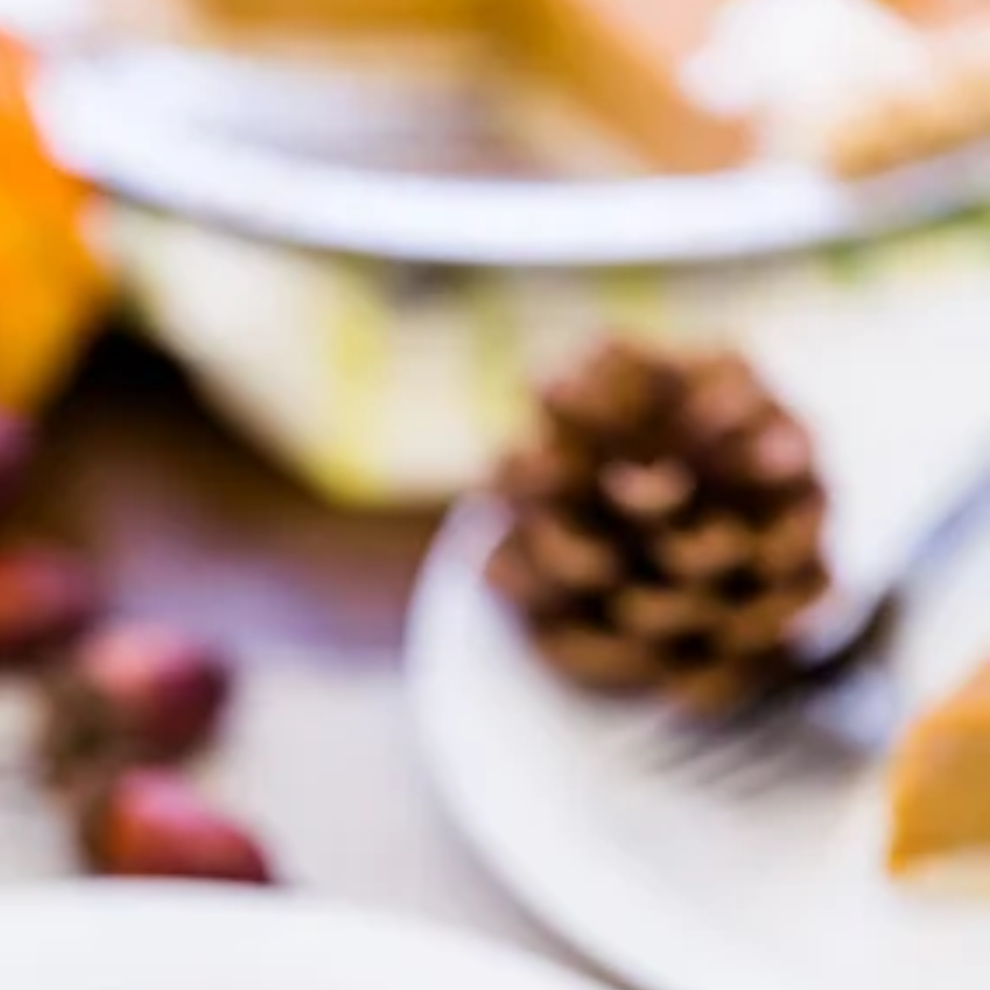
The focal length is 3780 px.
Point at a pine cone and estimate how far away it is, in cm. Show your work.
Pixel: (666, 526)
Endpoints: (627, 344), (701, 708)
Apparent span = √((701 − 627)² + (708 − 344)²) = 371 px
Real span ≈ 6.4 cm
Distance = focal length × real span / apparent span = 3780 × 6.4 / 371 = 65.2 cm
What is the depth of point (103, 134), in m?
0.717
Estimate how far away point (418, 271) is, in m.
0.698
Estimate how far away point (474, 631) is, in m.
0.672
